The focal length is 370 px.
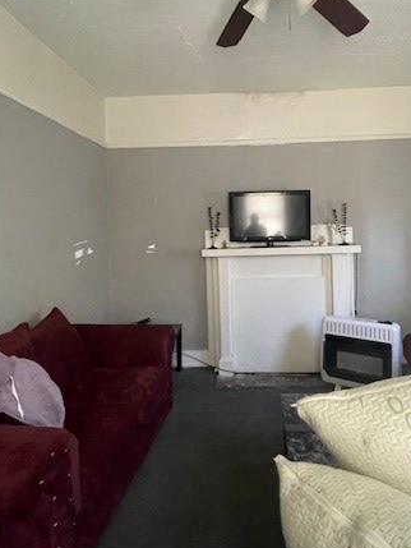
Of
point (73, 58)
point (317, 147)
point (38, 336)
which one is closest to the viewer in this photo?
point (38, 336)

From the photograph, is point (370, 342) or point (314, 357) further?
point (314, 357)

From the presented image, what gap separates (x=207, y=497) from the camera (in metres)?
2.00

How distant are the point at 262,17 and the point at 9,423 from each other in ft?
6.56

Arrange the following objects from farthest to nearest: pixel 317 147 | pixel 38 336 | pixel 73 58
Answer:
pixel 317 147
pixel 73 58
pixel 38 336

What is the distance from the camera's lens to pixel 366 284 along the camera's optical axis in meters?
3.46

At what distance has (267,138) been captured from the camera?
11.1 ft

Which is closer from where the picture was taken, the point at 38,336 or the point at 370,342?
the point at 38,336

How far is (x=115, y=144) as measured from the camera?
3.62 m

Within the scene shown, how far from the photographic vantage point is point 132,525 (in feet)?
6.14

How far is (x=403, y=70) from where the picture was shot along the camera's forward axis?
281 centimetres

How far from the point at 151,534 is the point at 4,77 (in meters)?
2.56

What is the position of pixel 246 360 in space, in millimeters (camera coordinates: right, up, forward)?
(399, -785, 3517)

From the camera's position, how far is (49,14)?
2.18 meters

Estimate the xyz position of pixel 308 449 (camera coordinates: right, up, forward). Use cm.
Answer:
(41, -68, 151)

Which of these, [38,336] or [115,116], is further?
[115,116]

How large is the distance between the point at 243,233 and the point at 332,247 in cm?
82

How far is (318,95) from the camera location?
3270 mm

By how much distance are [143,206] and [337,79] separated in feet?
6.99

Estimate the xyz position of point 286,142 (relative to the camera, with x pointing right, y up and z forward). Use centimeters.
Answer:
(78, 126, 338)

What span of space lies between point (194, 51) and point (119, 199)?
160cm

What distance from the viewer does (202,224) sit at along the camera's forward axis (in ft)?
11.8

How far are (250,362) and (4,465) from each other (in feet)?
8.12
